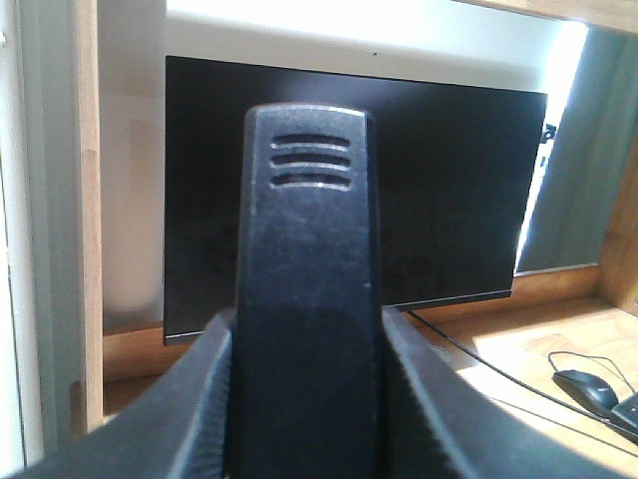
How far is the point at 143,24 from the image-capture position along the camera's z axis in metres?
0.631

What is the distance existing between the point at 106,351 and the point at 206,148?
373mm

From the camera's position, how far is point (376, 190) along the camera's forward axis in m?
0.110

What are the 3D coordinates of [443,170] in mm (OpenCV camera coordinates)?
(185, -68, 664)

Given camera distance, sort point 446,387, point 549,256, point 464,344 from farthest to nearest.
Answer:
1. point 549,256
2. point 464,344
3. point 446,387

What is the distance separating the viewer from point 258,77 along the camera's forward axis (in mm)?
522

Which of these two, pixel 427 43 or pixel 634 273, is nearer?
pixel 427 43

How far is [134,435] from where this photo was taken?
2.58 inches

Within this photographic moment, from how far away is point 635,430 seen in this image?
71.1 centimetres

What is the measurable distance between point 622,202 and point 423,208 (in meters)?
0.719

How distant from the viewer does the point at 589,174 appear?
45.76 inches

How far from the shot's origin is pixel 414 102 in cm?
61.1

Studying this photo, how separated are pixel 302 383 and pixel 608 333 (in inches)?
44.94

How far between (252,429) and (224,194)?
48.4 centimetres

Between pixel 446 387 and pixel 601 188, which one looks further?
pixel 601 188

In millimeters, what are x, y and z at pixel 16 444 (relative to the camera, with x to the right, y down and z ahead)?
(-292, 226, 506)

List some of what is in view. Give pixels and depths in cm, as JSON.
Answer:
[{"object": "mouse", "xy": [587, 387], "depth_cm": 79.3}, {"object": "monitor", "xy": [440, 190], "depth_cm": 67.1}, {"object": "stapler", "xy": [304, 221], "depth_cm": 9.9}]

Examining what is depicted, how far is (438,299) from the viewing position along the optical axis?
2.398 ft
